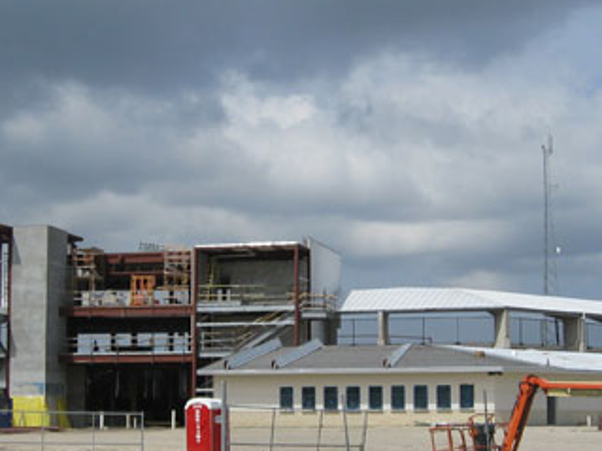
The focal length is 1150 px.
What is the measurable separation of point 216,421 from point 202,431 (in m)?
0.64

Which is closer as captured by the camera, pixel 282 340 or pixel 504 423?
pixel 504 423

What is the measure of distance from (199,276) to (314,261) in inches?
286

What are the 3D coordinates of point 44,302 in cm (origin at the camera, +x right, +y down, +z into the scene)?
(-1574, 477, 7086)

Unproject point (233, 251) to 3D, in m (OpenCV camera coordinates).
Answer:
(-4.25, 1.68, 72.35)

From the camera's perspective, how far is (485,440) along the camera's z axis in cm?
2508

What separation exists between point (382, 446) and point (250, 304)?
27.0m

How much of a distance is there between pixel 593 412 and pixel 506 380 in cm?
1019

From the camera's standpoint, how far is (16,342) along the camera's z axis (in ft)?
232

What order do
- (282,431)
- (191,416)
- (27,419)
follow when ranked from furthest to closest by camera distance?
1. (27,419)
2. (282,431)
3. (191,416)

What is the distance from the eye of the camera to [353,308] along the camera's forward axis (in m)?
73.8

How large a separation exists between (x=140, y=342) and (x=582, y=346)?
93.4 ft

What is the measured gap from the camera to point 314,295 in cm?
7176

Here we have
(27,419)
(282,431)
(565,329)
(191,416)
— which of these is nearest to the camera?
(191,416)

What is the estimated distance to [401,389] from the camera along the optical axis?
2264 inches

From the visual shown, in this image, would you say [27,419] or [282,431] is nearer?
[282,431]

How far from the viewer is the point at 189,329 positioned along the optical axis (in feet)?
244

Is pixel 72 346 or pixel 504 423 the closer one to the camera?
pixel 504 423

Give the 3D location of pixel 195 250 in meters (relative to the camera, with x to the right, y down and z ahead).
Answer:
(-6.52, 1.54, 71.32)

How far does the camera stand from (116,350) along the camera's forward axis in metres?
73.6

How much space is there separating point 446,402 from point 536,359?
6783 millimetres

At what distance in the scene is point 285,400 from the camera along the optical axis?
6002 cm

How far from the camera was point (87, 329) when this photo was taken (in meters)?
77.6
